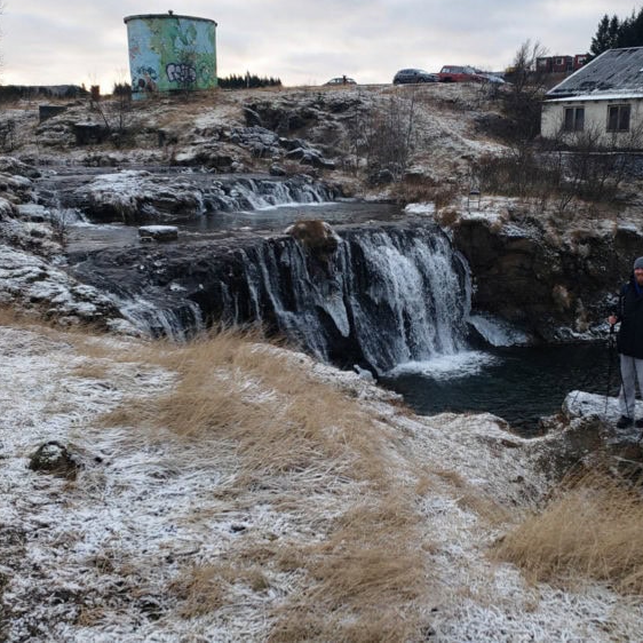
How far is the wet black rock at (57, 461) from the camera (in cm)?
439.1
